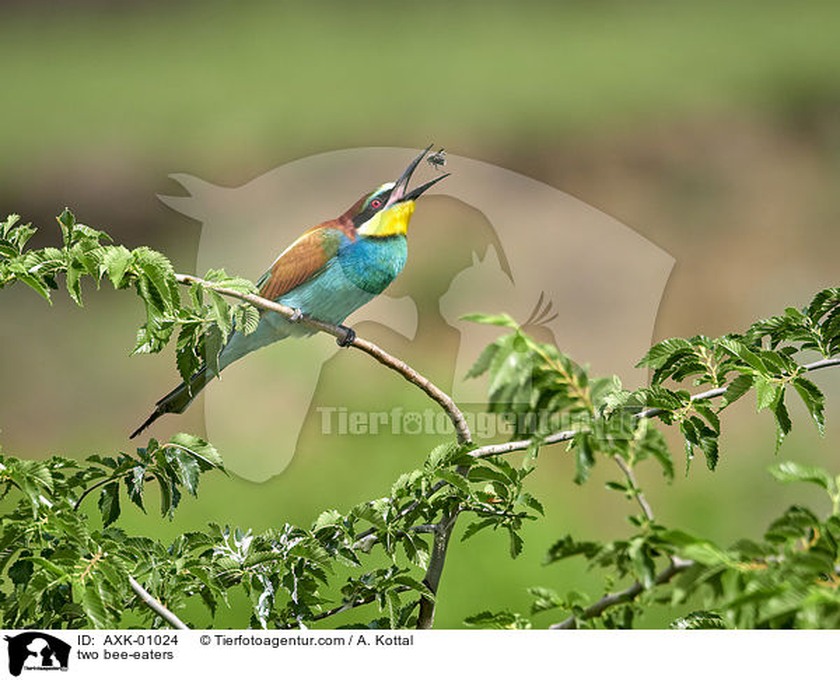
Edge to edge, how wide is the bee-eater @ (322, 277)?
A gripper closing on the bee-eater @ (322, 277) needs an opening of about 6 centimetres.
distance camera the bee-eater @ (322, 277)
The bee-eater @ (322, 277) lies at roughly 67 centimetres from the camera.
